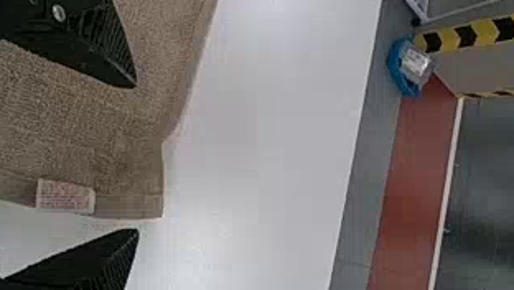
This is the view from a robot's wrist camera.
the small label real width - 1.6 cm
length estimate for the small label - 3.2 cm
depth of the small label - 20.1 cm
